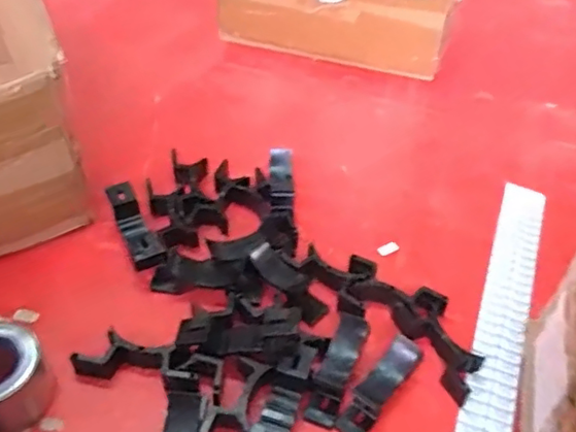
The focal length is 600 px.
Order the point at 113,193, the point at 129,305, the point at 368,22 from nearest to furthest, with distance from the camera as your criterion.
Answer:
the point at 129,305
the point at 113,193
the point at 368,22

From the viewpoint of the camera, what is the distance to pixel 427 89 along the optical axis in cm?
80.4

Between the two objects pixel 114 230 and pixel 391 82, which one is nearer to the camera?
pixel 114 230

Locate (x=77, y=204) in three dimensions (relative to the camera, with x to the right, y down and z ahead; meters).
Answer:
(-0.198, -0.011, 0.591)

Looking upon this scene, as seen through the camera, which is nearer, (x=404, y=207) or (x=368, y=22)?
(x=404, y=207)

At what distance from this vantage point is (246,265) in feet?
1.829

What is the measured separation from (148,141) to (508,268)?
16.90 inches

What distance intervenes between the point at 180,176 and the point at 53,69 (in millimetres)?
193

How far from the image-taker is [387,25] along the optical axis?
0.769 meters

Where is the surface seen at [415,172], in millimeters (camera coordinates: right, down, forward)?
(154, -51, 699)

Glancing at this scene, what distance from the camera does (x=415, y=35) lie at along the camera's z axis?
768mm

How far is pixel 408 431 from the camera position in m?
0.473

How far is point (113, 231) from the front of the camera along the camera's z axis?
23.87 inches

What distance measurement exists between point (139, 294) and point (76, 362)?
0.088 metres

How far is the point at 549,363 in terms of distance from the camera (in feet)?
1.361

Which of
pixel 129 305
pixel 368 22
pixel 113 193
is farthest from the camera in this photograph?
pixel 368 22

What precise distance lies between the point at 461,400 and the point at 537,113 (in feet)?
1.520

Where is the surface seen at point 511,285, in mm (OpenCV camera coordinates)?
(223, 68, 575)

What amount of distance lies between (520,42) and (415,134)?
28.8 cm

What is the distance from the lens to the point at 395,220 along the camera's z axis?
2.131 ft

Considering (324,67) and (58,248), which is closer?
(58,248)

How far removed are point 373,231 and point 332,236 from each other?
4.6 centimetres

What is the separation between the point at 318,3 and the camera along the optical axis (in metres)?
0.778
